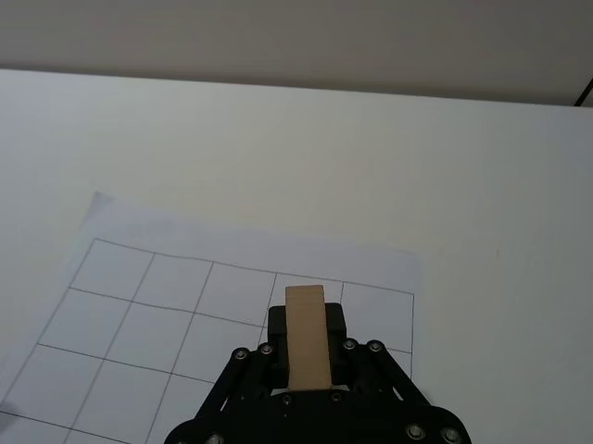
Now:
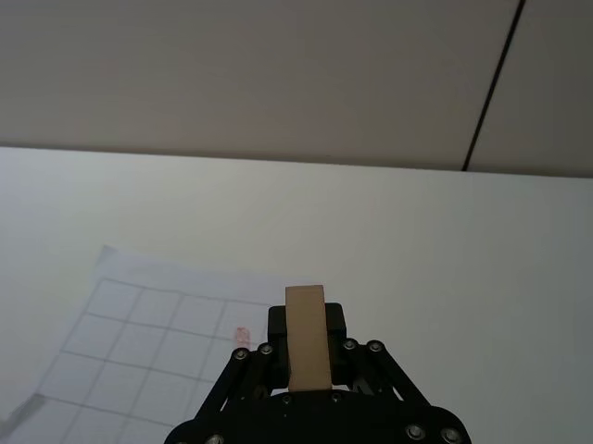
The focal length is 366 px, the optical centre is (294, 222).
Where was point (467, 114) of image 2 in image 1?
out of view
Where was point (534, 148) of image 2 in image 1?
out of view
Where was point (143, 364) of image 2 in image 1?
[155, 362]
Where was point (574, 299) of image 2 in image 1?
out of view
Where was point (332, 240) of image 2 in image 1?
[410, 193]
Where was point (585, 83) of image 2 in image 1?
out of view
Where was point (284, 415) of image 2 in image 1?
on the gripper
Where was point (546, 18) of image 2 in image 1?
out of view
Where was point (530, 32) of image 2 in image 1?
out of view
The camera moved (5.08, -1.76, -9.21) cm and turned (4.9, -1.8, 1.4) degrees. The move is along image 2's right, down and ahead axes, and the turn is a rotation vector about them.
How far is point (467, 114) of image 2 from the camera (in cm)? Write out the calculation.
Same point in image 1: out of view, so can't triangulate
Depth ≈ 33.1 cm
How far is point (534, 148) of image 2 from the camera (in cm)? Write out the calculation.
Same point in image 1: out of view, so can't triangulate
Depth ≈ 34.4 cm
